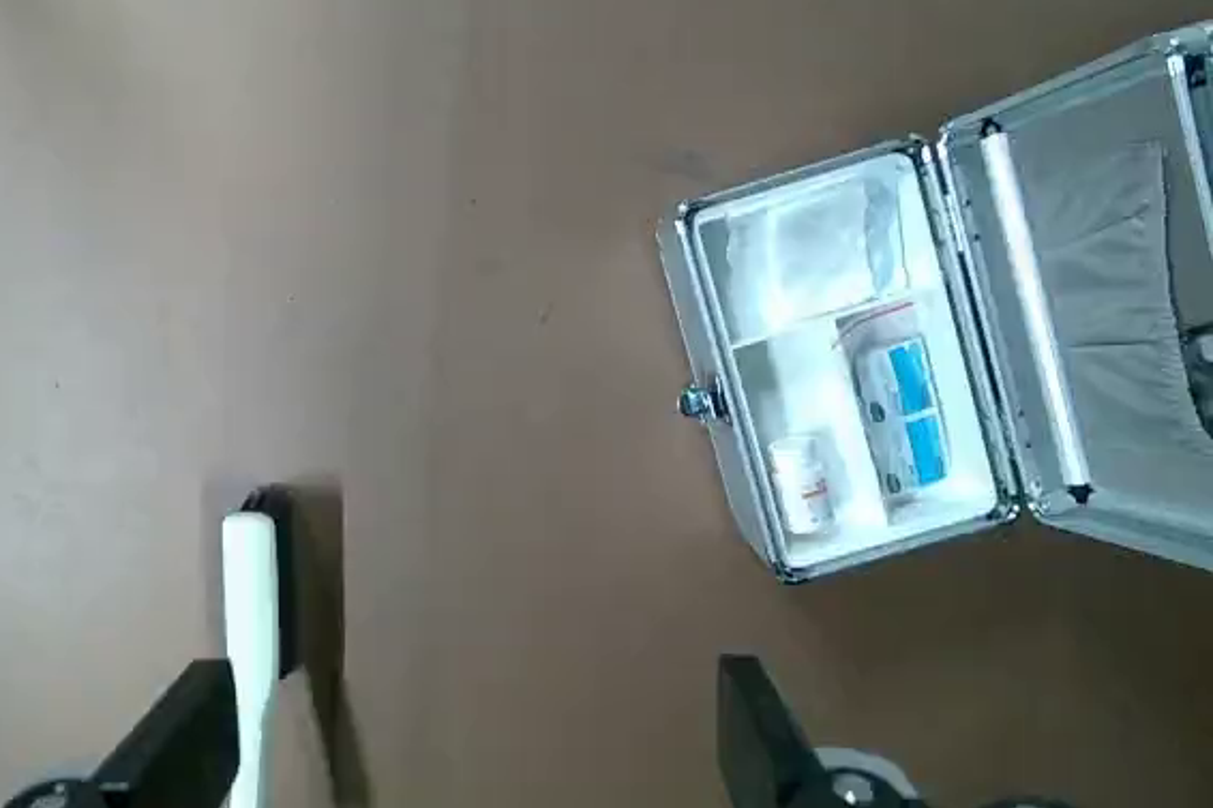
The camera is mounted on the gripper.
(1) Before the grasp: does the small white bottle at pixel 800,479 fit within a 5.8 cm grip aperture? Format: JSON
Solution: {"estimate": true}
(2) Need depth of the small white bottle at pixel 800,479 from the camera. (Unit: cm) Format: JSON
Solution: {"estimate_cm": 52.0}
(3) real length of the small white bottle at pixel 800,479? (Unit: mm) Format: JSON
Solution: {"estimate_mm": 62}
